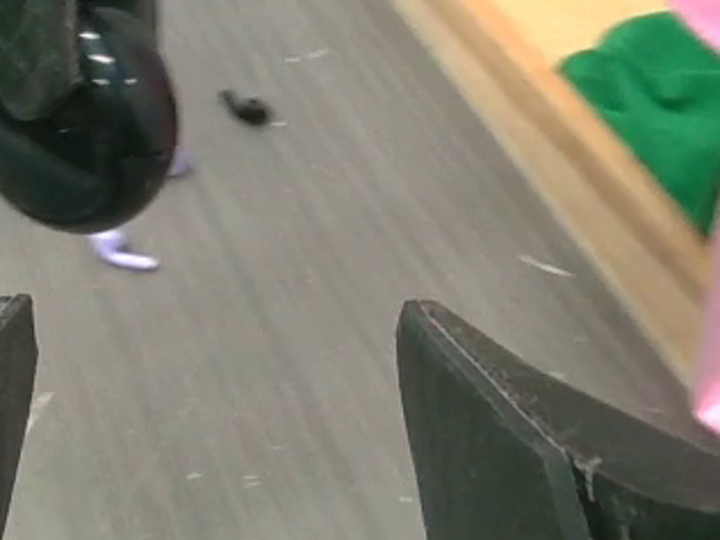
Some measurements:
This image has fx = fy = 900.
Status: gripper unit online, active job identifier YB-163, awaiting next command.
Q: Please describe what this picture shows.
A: A gripper's dark jaws are positioned over a grey surface holding a small black item and small pale purple items, with a glossy dark rounded object at the upper left and a wooden edge beside green and pink items on the right.
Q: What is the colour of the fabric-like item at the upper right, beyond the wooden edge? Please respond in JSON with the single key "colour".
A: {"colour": "green"}
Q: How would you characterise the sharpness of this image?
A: Somewhat blurry.
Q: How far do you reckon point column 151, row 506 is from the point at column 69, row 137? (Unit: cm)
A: 23 centimetres
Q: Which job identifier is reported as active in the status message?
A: The active job identifier is YB-163.
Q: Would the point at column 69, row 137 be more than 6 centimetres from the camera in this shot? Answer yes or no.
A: yes
